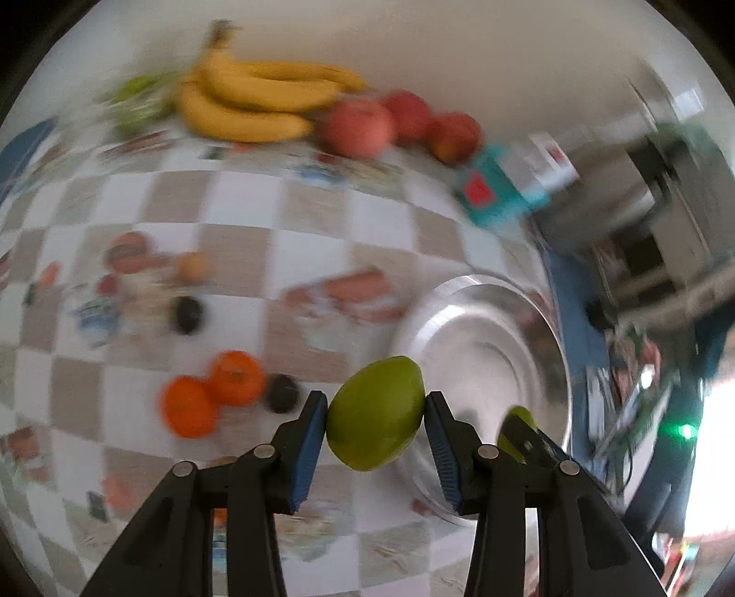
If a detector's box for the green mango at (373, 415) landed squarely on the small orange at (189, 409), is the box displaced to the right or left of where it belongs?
left

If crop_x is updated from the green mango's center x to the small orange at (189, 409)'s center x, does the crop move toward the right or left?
left

